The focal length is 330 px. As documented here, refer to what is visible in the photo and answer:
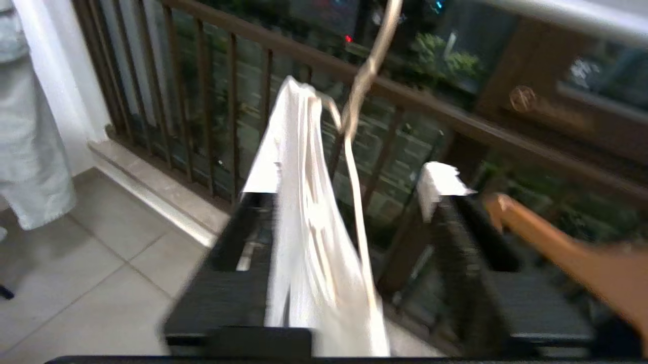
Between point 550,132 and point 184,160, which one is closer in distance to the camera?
point 550,132

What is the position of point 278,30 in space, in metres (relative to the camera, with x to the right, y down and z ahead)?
(-0.129, -0.424, 0.909)

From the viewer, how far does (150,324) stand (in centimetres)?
126.7

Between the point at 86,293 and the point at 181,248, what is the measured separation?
0.395 metres

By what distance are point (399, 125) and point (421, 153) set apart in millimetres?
92

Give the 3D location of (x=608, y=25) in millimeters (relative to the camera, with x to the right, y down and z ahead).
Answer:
(492, -275, 566)

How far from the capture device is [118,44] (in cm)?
135.7

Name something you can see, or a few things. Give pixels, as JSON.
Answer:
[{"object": "garment", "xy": [304, 227]}]

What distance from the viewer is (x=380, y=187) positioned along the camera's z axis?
3.167 feet

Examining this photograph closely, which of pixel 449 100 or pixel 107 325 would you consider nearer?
pixel 449 100

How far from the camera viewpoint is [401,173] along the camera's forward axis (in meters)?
0.903

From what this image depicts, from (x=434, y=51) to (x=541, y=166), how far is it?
340 millimetres

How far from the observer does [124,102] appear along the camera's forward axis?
5.057 feet

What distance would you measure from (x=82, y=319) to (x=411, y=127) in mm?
1395

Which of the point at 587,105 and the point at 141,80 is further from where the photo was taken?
the point at 141,80

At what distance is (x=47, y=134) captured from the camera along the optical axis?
1.045 m

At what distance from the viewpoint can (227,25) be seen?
3.018 ft

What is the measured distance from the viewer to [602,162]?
638 mm
